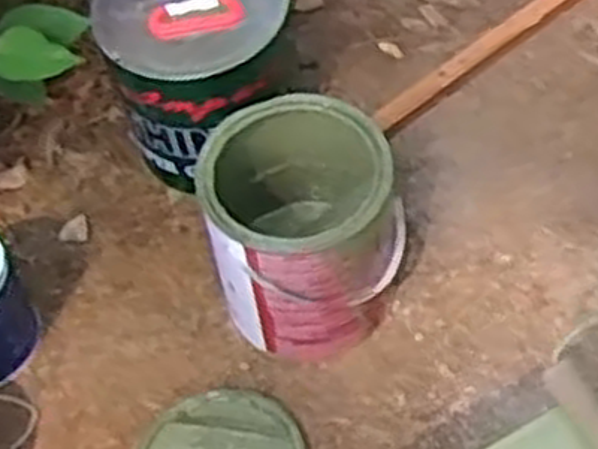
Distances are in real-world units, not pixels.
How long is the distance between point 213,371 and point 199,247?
13.9cm

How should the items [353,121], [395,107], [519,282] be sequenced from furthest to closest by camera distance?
[395,107], [519,282], [353,121]

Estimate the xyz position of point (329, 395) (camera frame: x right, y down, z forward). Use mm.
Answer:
(29, 157, 1071)

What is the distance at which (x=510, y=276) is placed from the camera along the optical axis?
1.118m

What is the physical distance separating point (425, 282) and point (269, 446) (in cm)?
22.1

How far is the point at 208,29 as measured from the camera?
107.2 cm

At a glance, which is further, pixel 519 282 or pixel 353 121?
pixel 519 282

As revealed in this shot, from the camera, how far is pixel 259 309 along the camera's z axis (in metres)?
1.037

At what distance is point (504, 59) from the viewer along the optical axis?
124.9 centimetres

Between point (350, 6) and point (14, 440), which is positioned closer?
point (14, 440)

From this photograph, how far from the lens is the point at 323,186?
111.7cm

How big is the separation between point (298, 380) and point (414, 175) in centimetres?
25.2

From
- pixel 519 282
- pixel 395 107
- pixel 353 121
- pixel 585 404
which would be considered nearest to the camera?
pixel 585 404

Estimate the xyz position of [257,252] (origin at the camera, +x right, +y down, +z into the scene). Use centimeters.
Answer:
(-3.3, 2.2, 94.6)

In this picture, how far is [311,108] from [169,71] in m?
0.136

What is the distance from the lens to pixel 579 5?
1.282 metres

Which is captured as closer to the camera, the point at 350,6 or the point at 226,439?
the point at 226,439

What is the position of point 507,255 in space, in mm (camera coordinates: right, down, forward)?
(208, 31, 1142)

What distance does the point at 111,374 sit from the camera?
1108mm

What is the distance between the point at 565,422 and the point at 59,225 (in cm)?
65.2

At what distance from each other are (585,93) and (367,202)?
40.1 centimetres

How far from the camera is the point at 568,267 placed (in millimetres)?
1109

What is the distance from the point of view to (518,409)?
3.445 ft
